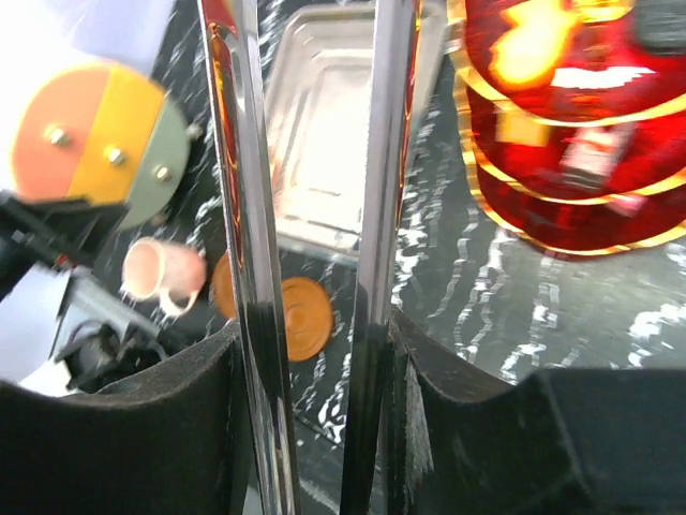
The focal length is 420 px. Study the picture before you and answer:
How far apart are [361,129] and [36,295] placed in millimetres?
689

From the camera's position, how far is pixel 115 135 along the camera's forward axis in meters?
0.575

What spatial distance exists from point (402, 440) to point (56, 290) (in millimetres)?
928

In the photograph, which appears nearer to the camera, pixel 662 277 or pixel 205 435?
pixel 205 435

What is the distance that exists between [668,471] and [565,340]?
0.442 m

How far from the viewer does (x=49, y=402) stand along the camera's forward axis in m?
0.039

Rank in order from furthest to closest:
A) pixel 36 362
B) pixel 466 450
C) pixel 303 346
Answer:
pixel 36 362, pixel 303 346, pixel 466 450

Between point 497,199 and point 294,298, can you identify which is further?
point 294,298

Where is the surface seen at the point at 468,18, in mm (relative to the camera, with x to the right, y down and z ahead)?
(75, -145, 249)

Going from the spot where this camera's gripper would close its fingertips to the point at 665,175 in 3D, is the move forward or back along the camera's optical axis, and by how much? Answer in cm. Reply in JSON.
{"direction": "forward", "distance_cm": 13.5}

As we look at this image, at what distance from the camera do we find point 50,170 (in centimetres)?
53.2

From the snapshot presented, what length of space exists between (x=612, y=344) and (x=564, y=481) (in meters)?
0.441

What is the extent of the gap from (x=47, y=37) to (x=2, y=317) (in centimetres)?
48.7

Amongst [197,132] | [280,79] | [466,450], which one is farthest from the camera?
[197,132]

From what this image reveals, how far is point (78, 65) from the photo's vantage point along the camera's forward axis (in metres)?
0.515

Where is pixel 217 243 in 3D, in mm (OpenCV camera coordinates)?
(-198, -29, 659)

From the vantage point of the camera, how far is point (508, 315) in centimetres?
44.6

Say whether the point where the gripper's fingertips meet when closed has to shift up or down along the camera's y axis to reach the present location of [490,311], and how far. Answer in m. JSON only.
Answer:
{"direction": "down", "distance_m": 0.037}

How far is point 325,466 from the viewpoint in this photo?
0.530m

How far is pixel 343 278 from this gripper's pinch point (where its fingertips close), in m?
0.396

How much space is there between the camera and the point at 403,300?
0.503 m

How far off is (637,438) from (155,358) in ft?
2.349

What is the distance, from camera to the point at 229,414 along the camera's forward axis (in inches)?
3.58

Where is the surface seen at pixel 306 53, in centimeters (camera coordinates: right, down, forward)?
(-5.5, -30.5, 61.3)

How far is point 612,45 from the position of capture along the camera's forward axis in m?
0.233

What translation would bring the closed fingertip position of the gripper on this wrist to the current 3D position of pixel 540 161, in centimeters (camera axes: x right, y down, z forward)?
(16.2, -9.5, 17.7)
